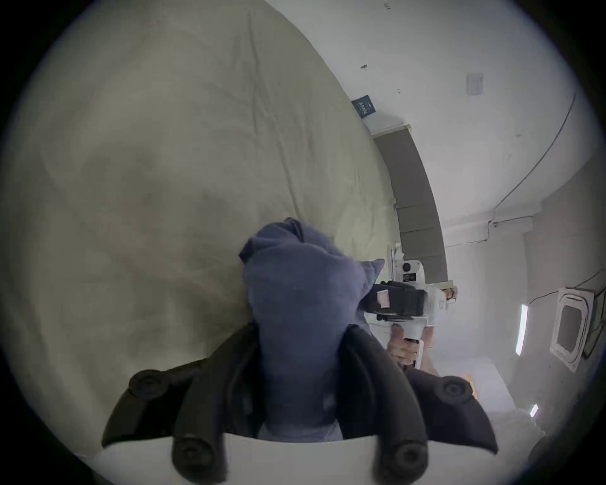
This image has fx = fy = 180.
depth offset pixel (324,128) relative to pixel (238,189) (centimetres) ... 18
pixel (252,102) camera range (centimetres) ... 14
depth at pixel (209,182) (centimetres) ... 10
est. distance pixel (324,128) to pixel (422,109) (centimetres) ... 131
camera distance difference pixel (371,200) vs pixel (314,211) (centimetres) ... 33
true distance pixel (371,200) to pixel (314,211) (centimetres) ... 41
range to pixel (422,109) (centimetres) ... 90
